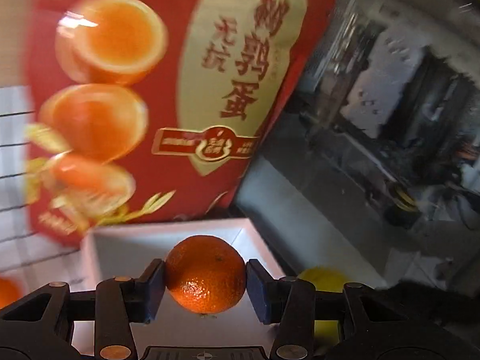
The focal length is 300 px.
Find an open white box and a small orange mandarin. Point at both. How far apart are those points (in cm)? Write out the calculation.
Open white box: at (131, 250), depth: about 32.0 cm
Small orange mandarin: at (207, 270), depth: about 13.1 cm
Difference in the image plane: about 8.5 cm
Depth difference = 32.0 - 13.1 = 18.9 cm
Straight-line distance = sqrt(difference in the image plane^2 + depth difference^2) = sqrt(8.5^2 + 18.9^2) = 20.7 cm
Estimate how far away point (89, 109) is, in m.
0.229
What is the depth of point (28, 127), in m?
0.239
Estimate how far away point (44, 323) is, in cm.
6.6
